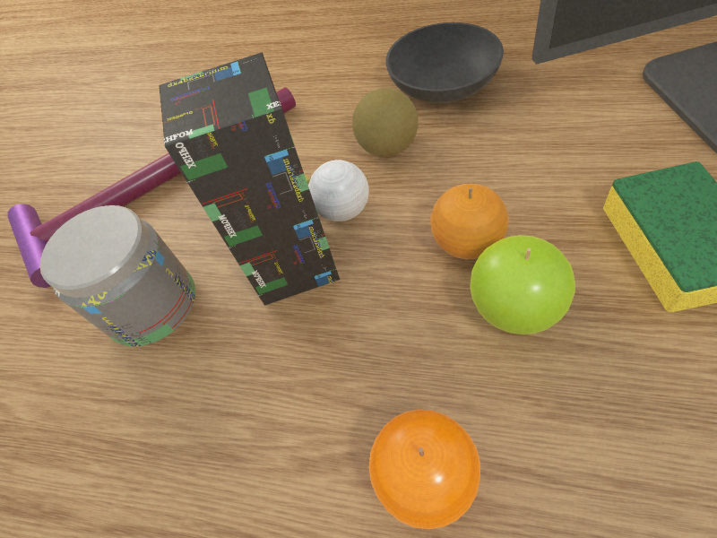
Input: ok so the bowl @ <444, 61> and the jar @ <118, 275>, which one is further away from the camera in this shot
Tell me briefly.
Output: The bowl.
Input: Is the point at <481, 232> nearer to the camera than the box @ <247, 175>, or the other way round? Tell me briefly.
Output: The box @ <247, 175>, I think.
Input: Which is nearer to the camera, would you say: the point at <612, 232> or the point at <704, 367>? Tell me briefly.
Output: The point at <704, 367> is closer to the camera.
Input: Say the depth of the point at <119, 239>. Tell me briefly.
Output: About 363 mm from the camera.
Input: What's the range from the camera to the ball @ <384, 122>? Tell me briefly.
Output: Around 454 mm.
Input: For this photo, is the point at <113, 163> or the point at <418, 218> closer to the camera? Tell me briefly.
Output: Going with the point at <418, 218>.
